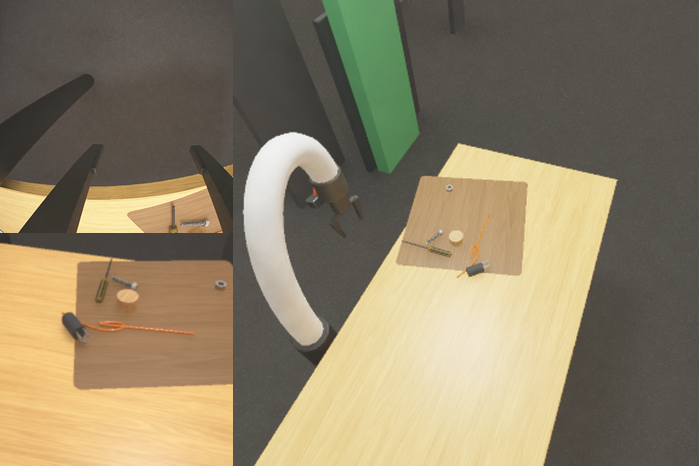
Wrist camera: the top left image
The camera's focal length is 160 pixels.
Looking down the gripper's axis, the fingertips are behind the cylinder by three centimetres.
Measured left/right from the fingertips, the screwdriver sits six centimetres to the right.
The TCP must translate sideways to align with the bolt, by eleven centimetres to the right.
